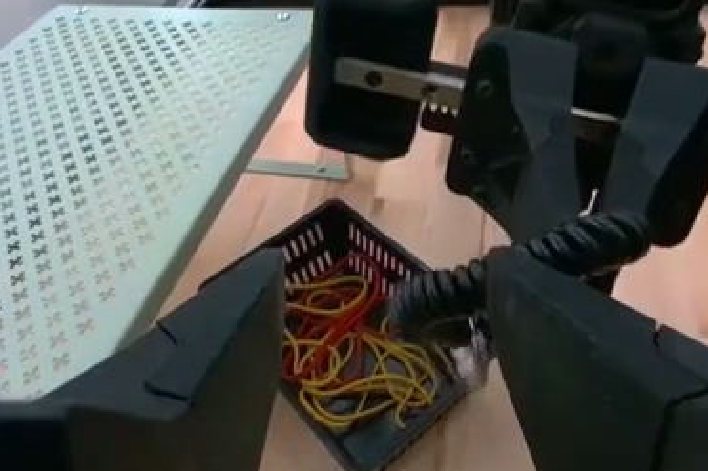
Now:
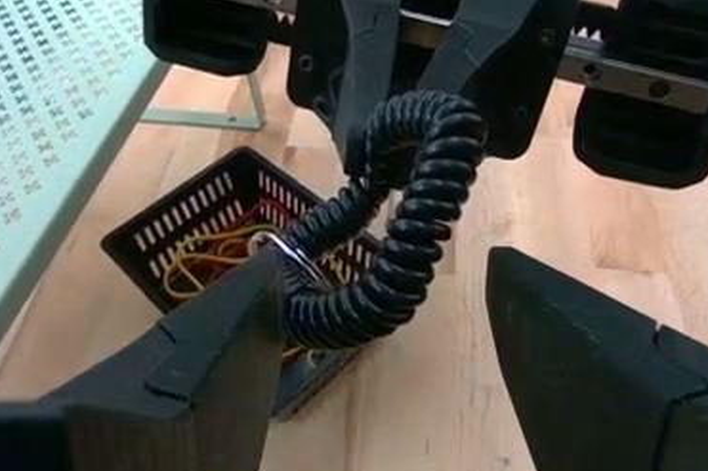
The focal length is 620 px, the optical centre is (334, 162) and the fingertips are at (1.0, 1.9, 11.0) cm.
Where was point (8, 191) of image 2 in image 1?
[124, 241]
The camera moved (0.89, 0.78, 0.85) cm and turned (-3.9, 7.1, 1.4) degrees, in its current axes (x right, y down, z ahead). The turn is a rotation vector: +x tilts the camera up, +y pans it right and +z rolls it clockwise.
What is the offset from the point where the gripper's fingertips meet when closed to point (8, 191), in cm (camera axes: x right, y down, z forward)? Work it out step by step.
Same point in image 1: (124, 241)
Lens distortion: small, but the shift is too small to rely on once the turn is undone
Estimated depth ~ 26.1 cm
Right of the camera = (x - centre x) * depth / focal length = (8 - 334) * 26.1 / 620 = -13.7 cm
Down from the camera = (y - centre y) * depth / focal length = (191 - 162) * 26.1 / 620 = 1.2 cm
From the fingertips = (right, down, depth) - fingertips = (-13.7, 1.2, 26.1) - (1.0, 1.9, 11.0) = (-14.7, -0.7, 15.1) cm
Between the fingers? no
